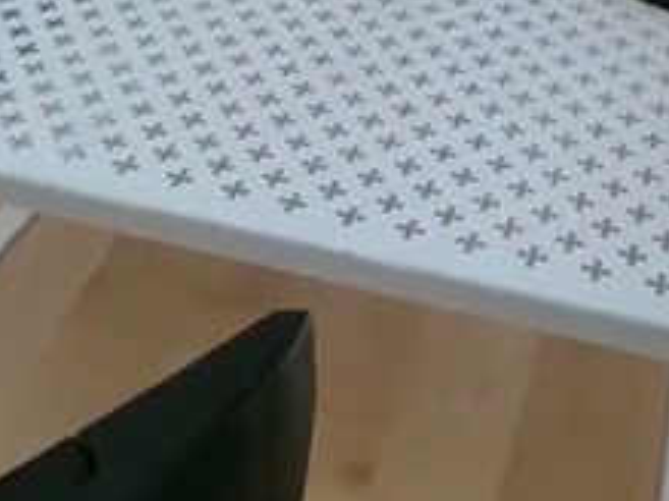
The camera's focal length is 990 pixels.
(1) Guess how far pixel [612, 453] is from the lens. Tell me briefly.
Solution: 36.0cm, roughly.
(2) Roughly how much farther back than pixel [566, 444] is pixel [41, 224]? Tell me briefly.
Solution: 9.6cm, approximately.
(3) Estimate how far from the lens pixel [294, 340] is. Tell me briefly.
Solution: Roughly 9.9cm from the viewpoint.
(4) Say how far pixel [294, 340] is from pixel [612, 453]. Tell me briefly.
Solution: My estimate is 28.9cm.
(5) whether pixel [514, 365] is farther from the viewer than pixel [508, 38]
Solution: Yes
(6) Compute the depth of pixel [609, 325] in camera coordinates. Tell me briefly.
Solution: Around 23.4cm.
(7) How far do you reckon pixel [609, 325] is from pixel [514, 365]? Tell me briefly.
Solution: I get 15.9cm.
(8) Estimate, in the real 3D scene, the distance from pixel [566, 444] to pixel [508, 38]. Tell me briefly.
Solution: It comes to 15.2cm.
